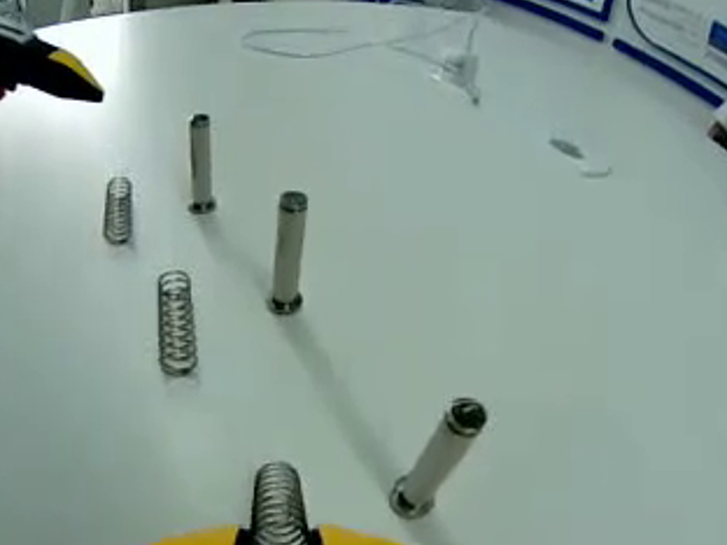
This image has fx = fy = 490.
In terms of distance to the camera, which is greater: pixel column 499, row 278 or pixel column 311, row 133?
Answer: pixel column 311, row 133
which one is more distant pixel column 534, row 243 or pixel column 422, row 518
Answer: pixel column 534, row 243
From the camera, how far is pixel column 483, row 306? Answer in centimetres. Number only.
Answer: 25.5
Estimate how far from the lens pixel column 185, row 236 is. Answer in centimetres. Number only.
Answer: 25.7
what is distance of pixel column 350, row 322 to the camera
Answer in centimetres. Number only.
Answer: 22.9
What distance is there between pixel column 350, row 322 and pixel column 311, row 133? Answer in centimetres. Number only.
Answer: 20.6
How far is pixel column 185, row 236 from pixel column 483, row 306? Answer in centimetres. Number only.
Answer: 16.6
